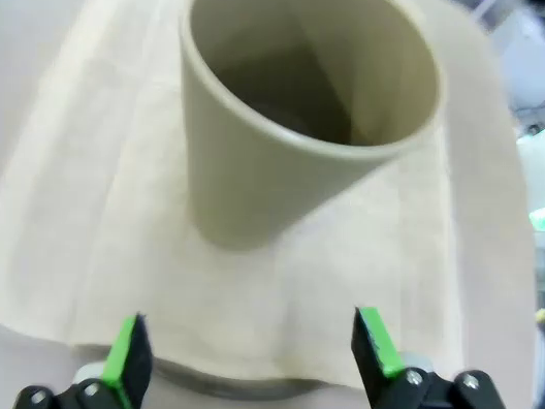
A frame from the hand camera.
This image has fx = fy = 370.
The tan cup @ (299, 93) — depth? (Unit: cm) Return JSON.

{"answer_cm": 18.9}

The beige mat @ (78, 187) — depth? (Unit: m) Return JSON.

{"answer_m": 0.231}

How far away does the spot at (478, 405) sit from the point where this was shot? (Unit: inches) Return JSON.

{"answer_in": 3.1}

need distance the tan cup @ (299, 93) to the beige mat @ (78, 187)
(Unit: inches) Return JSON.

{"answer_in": 6.2}

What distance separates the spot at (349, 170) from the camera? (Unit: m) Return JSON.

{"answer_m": 0.110}

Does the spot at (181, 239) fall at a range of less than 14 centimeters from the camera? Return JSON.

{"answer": false}

